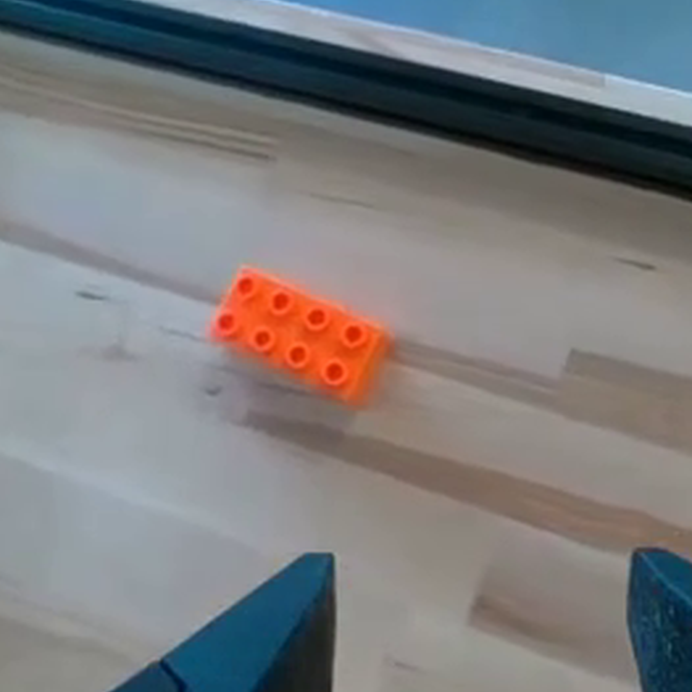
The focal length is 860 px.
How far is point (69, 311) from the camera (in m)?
0.368
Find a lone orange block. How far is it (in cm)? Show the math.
Location: (303, 332)
Endpoints: (221, 298), (377, 370)
Size in the image = sqrt((377 - 221)**2 + (370 - 298)**2) = 172 px
Actual size ~ 6.8 cm
Depth = focal length * actual size / size in the image = 860 * 6.8 / 172 = 34.0 cm
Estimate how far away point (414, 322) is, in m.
0.344
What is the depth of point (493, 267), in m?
0.343
